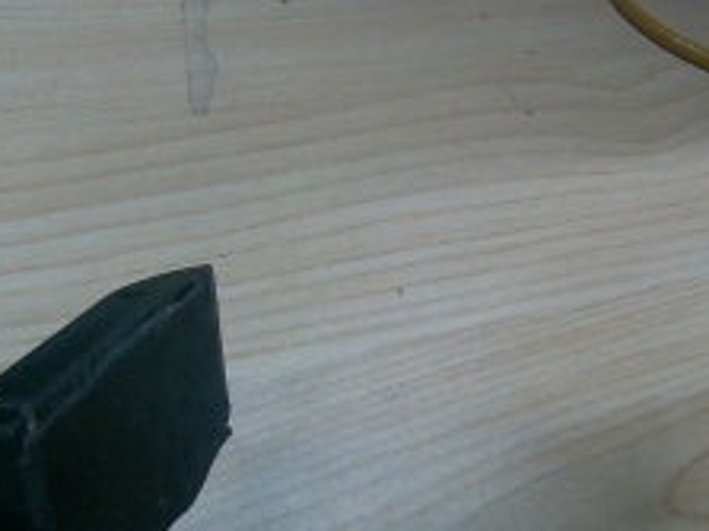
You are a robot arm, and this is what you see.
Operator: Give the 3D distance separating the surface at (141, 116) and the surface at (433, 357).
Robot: 11.7 centimetres.
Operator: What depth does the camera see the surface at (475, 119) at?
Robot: 19.2 centimetres.
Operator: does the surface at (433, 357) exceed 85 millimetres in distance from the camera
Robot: Yes.
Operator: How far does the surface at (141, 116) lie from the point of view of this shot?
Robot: 20.6 centimetres.
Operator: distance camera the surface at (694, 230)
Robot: 15.4 centimetres.
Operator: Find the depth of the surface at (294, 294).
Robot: 15.4 centimetres.
